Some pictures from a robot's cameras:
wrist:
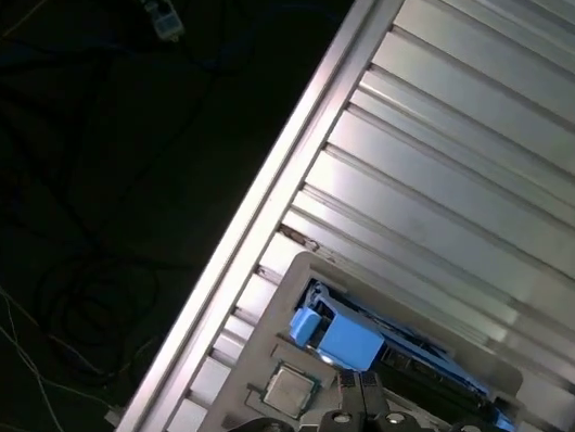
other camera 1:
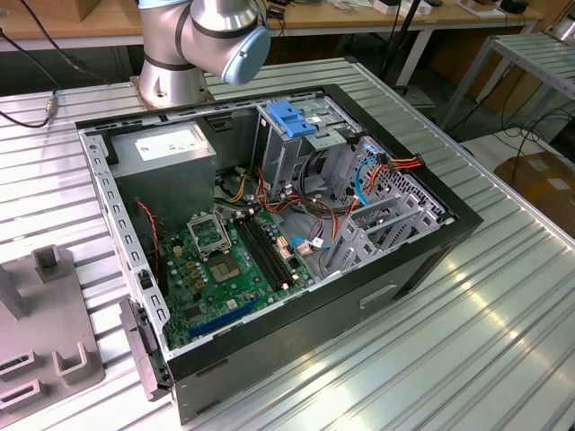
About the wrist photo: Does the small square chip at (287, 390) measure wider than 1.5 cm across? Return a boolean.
True

